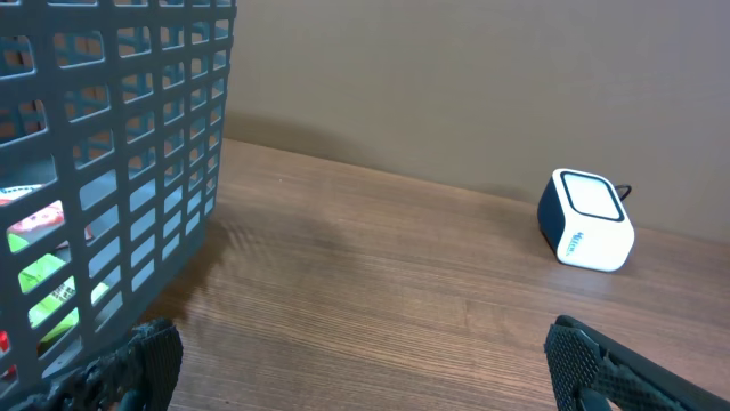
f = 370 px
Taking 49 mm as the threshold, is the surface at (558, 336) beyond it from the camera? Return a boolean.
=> True
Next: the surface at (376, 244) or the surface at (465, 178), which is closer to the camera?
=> surface at (376, 244)
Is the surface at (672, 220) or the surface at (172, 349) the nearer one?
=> surface at (172, 349)
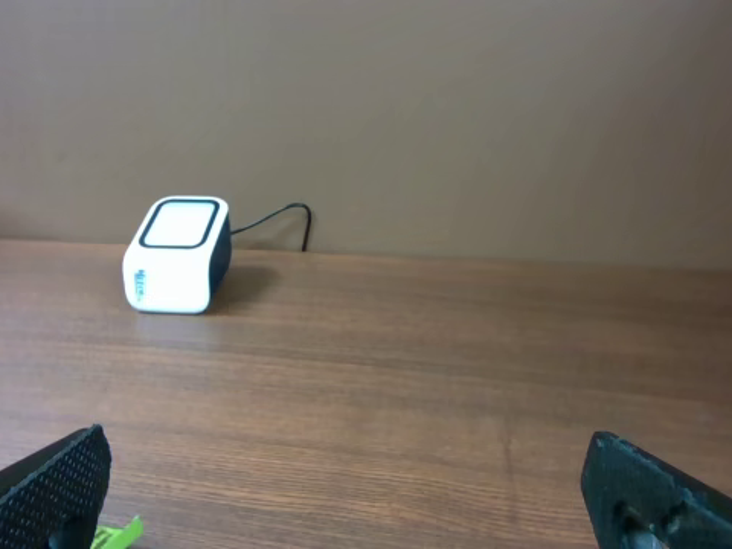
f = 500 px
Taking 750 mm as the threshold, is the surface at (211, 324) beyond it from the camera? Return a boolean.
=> False
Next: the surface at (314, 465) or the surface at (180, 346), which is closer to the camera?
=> surface at (314, 465)
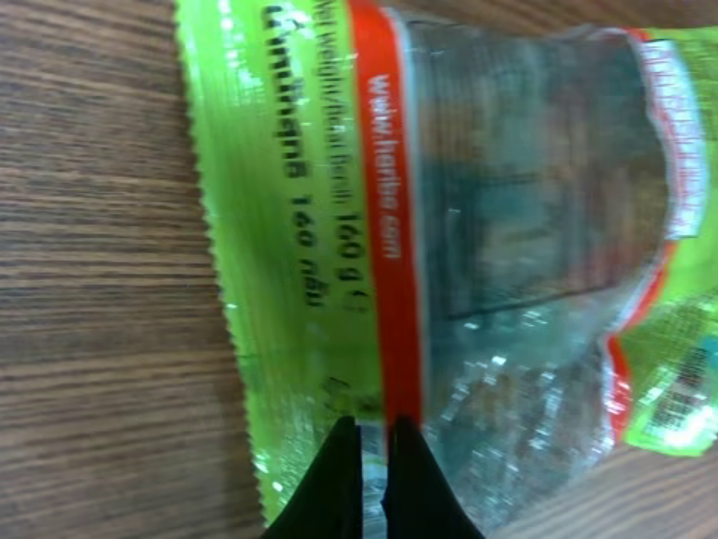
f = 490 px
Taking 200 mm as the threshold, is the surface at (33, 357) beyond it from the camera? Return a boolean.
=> False
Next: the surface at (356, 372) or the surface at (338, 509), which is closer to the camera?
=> surface at (338, 509)
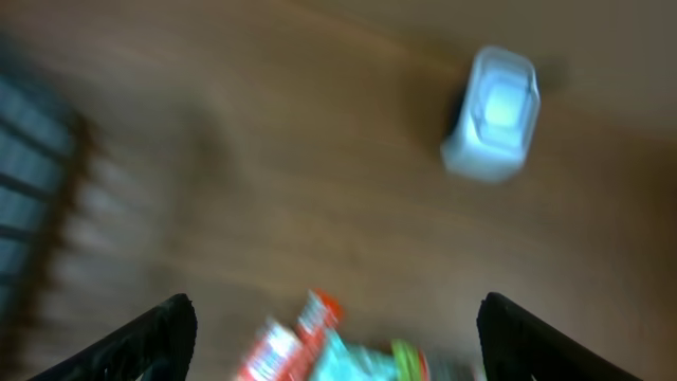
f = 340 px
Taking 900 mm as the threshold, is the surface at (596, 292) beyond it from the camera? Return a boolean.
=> False
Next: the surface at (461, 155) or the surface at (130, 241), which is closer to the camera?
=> surface at (130, 241)
